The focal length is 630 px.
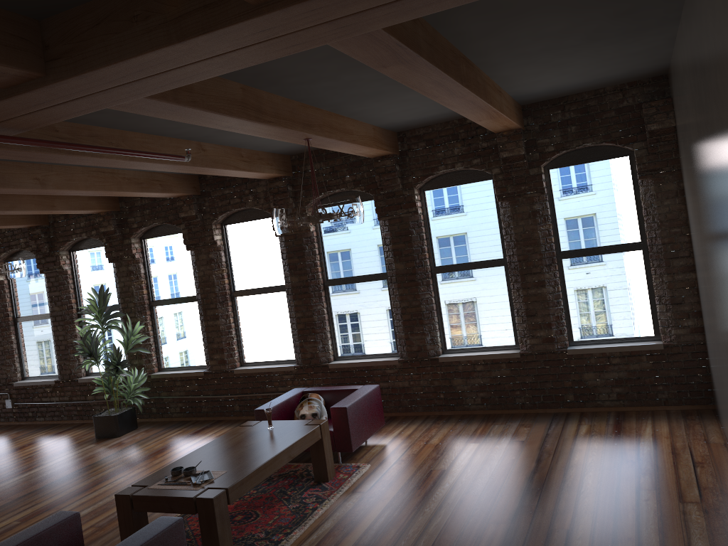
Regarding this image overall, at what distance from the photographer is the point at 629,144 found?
6.47 m

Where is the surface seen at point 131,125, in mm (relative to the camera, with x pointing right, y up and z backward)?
(-1956, 998, -5306)

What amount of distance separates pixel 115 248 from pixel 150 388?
6.94 ft

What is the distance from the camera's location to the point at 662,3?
4.05 meters

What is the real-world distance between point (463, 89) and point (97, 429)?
23.1 ft

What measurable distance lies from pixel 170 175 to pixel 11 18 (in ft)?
17.5

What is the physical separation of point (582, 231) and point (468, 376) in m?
2.09

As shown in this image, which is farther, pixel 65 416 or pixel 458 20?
pixel 65 416

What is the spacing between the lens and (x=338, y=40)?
3.09 meters

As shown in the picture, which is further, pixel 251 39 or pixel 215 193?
pixel 215 193

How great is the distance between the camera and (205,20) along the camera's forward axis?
263 centimetres

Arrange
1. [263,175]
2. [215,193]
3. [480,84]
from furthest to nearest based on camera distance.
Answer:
[215,193]
[263,175]
[480,84]

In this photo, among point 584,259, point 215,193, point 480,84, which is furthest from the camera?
point 215,193

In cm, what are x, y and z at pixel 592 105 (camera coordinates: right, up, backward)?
(239, 145, -659)

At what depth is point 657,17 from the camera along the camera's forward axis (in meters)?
4.35

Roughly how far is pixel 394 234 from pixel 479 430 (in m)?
2.44

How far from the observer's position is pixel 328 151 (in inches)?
308

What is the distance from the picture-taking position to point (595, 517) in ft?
14.5

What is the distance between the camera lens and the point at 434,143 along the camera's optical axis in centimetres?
729

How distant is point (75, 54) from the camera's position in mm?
2925

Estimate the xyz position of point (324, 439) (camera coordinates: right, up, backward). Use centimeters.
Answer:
(-36, -180, -579)

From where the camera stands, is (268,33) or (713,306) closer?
(268,33)

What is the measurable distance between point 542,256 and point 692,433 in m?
2.23
